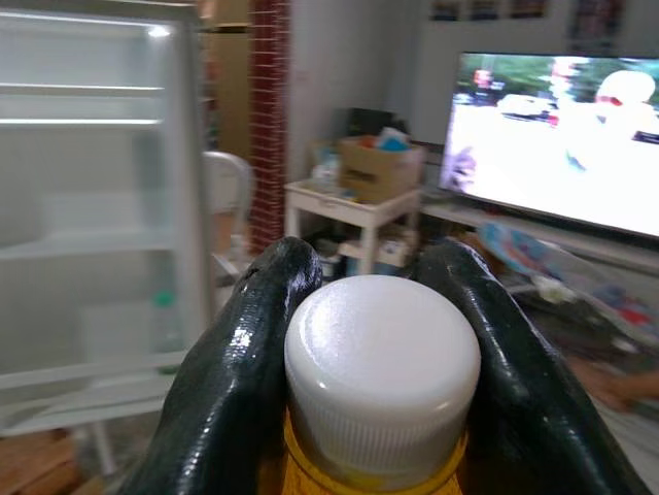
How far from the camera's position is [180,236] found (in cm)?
71.4

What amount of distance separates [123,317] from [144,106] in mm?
428

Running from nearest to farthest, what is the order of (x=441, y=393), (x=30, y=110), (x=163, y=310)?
(x=441, y=393) → (x=30, y=110) → (x=163, y=310)

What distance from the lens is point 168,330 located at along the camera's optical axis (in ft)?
2.70

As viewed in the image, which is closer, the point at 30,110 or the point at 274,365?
the point at 274,365

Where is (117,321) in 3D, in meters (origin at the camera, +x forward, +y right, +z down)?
(0.829, -0.424, 0.152)

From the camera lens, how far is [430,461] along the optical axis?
6.2 centimetres

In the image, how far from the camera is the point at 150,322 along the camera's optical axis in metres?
0.84

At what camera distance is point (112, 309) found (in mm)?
817

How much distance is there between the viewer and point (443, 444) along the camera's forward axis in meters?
0.06

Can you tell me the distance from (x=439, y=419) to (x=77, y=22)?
0.77 metres

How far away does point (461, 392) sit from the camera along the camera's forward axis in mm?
58

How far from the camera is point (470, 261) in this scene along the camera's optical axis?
0.08 meters

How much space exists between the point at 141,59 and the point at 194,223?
0.27m

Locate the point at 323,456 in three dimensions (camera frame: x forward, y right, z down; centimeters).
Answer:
(6.1, -0.1, 3.1)

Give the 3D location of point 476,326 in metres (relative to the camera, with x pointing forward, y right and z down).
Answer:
(0.066, 0.024, 0.013)

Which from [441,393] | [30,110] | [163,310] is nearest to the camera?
[441,393]

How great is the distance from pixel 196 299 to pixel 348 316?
0.76 m

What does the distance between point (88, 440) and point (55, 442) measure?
0.06 m

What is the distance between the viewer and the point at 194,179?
0.72 m

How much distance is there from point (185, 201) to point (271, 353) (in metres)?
0.68

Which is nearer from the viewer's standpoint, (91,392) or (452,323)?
(452,323)

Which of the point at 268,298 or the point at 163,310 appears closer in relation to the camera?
the point at 268,298
